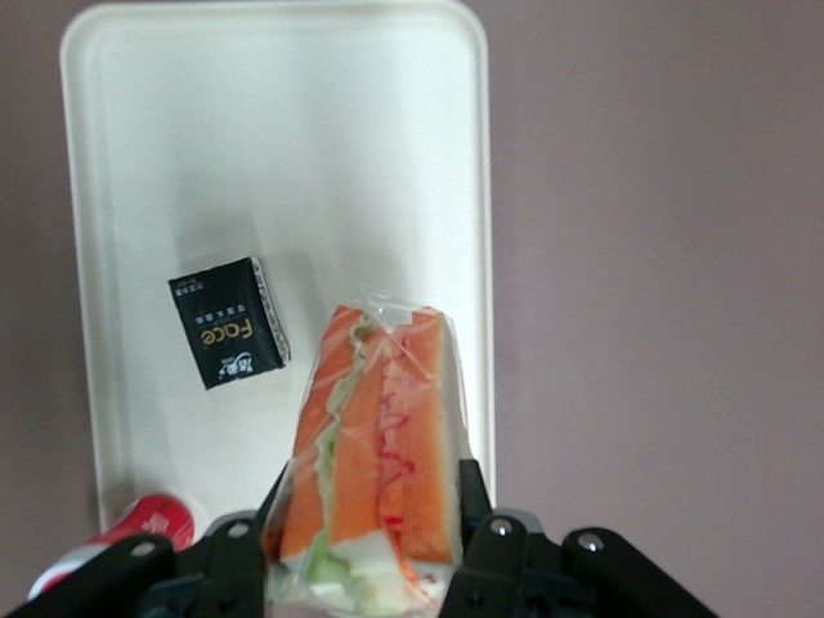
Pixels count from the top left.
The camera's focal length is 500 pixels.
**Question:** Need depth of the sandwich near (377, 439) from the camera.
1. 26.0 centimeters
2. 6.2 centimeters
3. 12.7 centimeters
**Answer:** 3

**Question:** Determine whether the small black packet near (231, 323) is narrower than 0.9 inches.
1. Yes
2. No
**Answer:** 2

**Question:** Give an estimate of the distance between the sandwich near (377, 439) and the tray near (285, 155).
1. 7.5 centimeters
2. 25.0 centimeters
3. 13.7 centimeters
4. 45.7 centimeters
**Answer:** 2

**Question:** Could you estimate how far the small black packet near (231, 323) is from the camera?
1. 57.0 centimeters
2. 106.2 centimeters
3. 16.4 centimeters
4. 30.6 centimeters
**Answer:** 4

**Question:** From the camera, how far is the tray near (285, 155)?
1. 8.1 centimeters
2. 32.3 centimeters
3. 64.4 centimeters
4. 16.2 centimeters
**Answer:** 2

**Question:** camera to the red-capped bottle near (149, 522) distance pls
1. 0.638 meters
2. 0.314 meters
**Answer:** 2

